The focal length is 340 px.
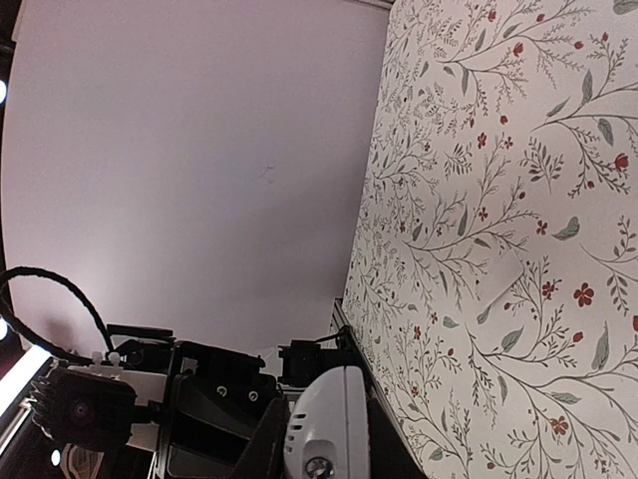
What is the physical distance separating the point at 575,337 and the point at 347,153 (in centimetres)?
63.3

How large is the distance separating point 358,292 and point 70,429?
594 millimetres

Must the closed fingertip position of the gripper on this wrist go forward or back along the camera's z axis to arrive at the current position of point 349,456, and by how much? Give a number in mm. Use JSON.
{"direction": "back", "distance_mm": 35}

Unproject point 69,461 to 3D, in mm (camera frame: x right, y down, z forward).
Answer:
(-2663, 2361, 2368)

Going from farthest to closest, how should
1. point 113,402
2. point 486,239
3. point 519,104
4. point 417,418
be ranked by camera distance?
point 417,418 → point 486,239 → point 519,104 → point 113,402

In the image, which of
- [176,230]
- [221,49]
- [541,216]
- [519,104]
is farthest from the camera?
[176,230]

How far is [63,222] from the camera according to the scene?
2.207 ft

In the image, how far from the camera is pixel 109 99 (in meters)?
0.624

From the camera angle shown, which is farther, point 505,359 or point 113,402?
point 505,359

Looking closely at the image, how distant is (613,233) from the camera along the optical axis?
0.539 feet

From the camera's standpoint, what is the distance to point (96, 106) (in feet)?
2.040

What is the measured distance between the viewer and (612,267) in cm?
16.2

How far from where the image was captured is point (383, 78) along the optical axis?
2.115ft

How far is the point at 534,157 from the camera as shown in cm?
24.4

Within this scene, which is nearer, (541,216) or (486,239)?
(541,216)

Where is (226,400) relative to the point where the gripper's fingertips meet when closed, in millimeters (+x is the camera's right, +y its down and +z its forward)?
(-49, 30, 63)

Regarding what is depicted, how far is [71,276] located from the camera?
0.708 m

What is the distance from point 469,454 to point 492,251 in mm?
202

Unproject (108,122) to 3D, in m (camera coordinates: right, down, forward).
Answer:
(-0.482, -0.263, 0.638)

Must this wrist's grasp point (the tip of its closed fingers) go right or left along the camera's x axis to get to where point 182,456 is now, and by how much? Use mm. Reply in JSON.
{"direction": "left", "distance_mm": 74}

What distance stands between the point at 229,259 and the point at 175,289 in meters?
0.157

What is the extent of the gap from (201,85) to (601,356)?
2.563 feet

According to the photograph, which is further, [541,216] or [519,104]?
[519,104]

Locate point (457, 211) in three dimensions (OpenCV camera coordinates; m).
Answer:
(0.153, -0.031, 0.362)

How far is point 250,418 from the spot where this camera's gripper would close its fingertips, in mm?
71

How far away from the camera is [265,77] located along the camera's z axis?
67.9 cm

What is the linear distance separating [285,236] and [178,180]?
0.900 feet
